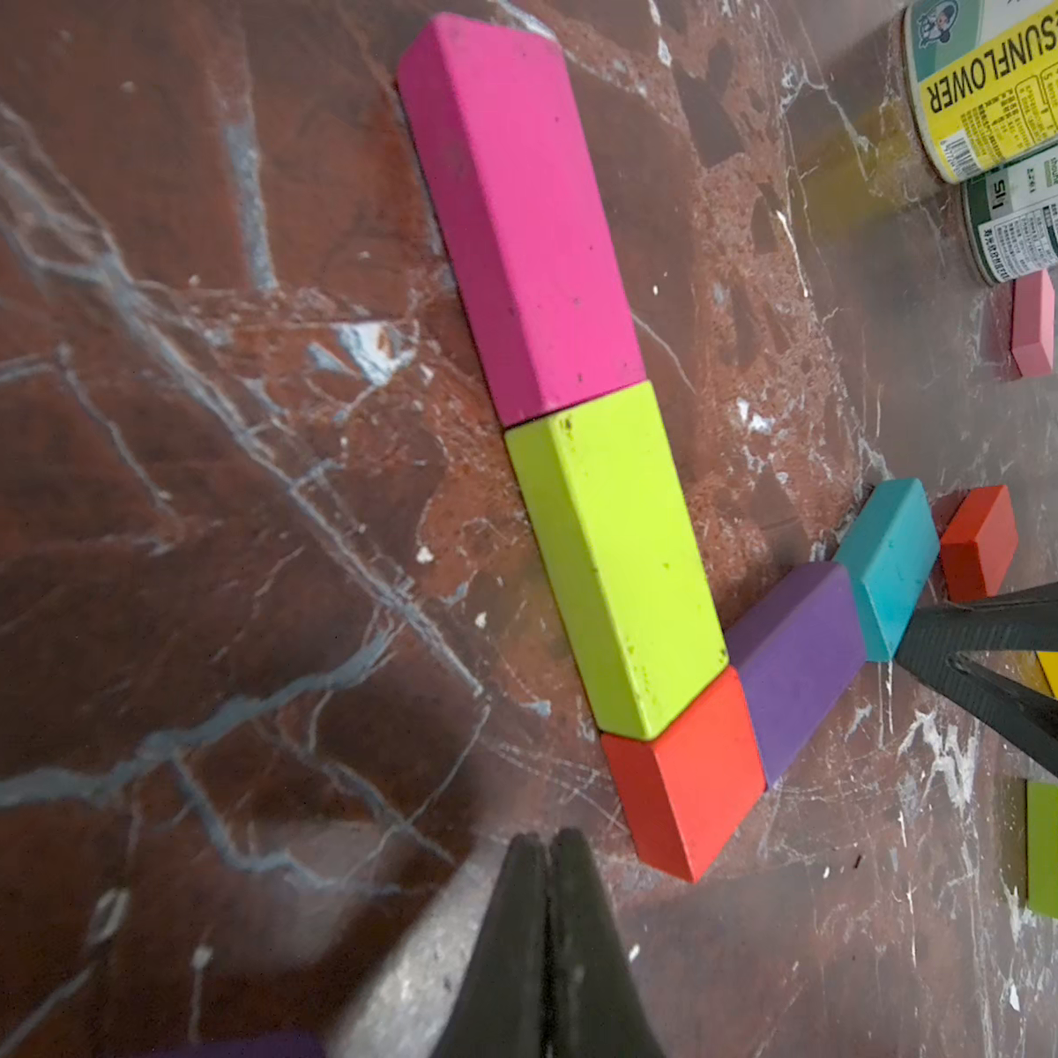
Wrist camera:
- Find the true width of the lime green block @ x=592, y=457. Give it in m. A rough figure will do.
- 0.03 meters.
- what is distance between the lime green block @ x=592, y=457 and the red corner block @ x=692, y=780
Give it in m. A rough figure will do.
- 0.06 meters.
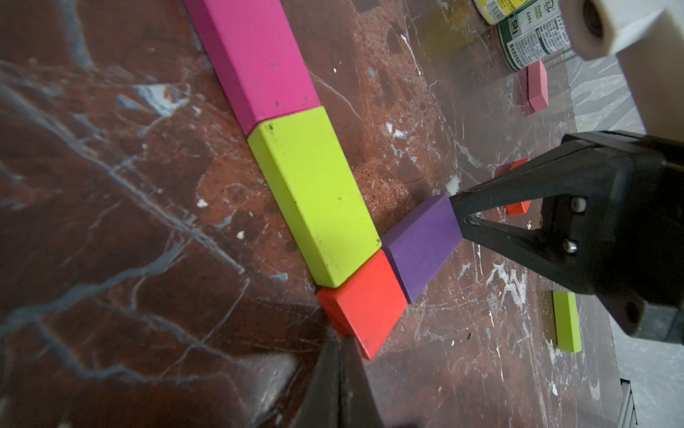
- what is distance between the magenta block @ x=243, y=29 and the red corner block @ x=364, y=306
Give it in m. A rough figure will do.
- 0.10 meters.
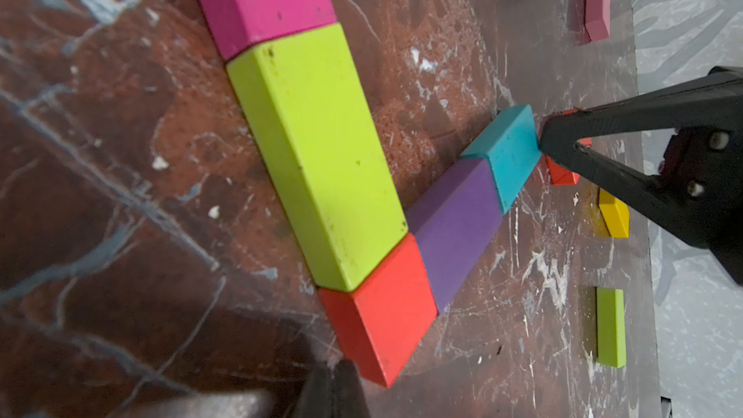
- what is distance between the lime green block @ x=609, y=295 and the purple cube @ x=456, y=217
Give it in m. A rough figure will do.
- 0.28 meters.
